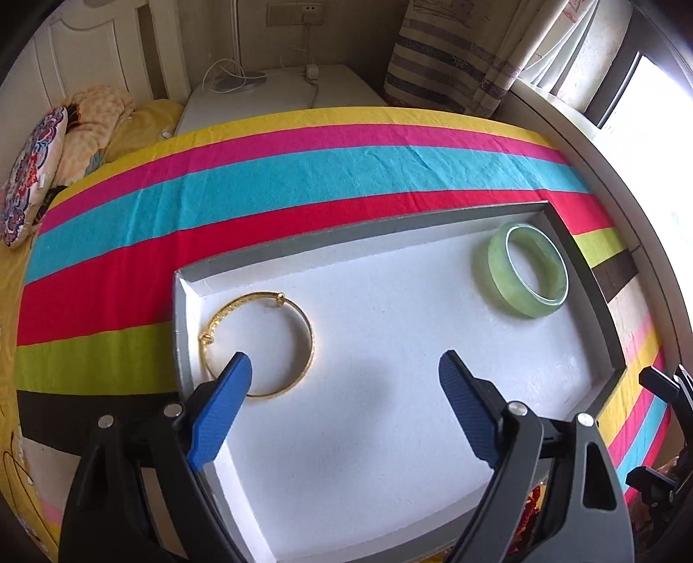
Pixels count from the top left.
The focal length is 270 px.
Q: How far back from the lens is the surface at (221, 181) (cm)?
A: about 18.6 centimetres
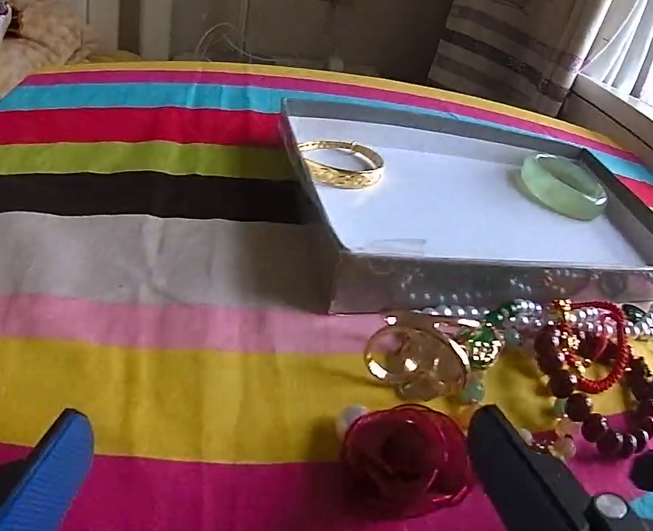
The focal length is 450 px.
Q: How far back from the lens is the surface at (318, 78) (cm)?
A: about 45.3 centimetres
